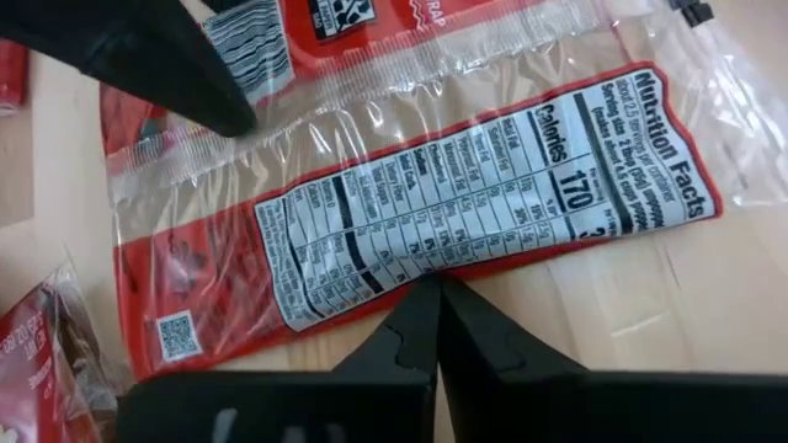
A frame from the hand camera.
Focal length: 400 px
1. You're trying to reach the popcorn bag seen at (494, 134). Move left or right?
right
